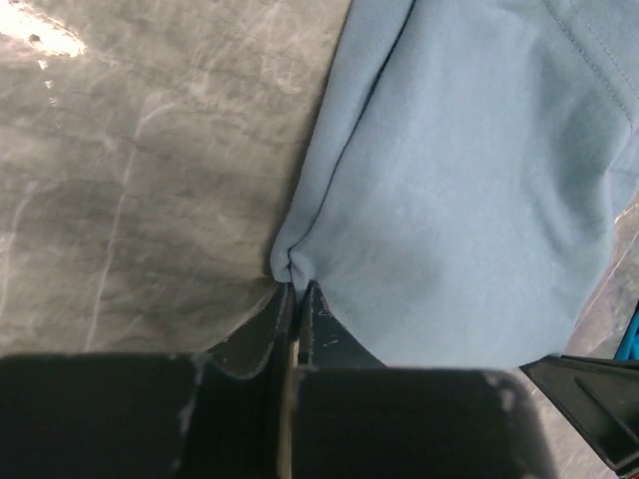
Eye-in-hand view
hey which is further back, the surface at (255, 206) or the surface at (383, 309) Answer: The surface at (383, 309).
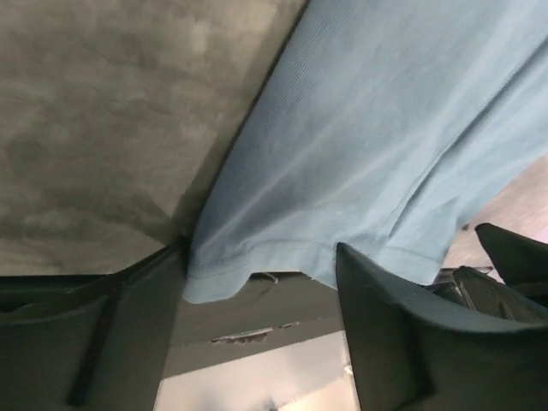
hey which is further back, the surface at (524, 290) or the surface at (450, 92) Answer: The surface at (524, 290).
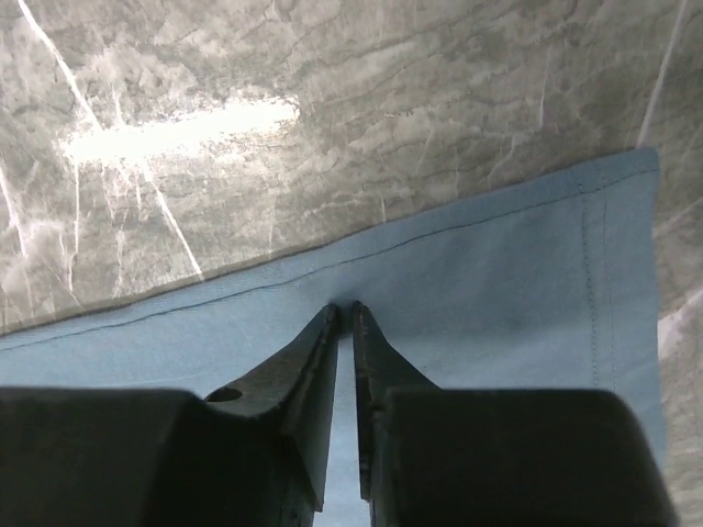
hey which is further back, the surface at (455, 144) or the surface at (265, 312) Answer: The surface at (265, 312).
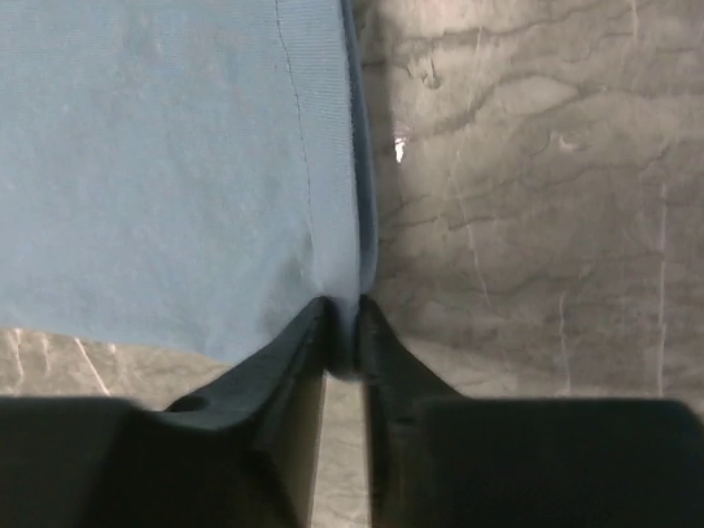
hey which is further back, the surface at (125, 136) or the surface at (412, 378) Answer: The surface at (125, 136).
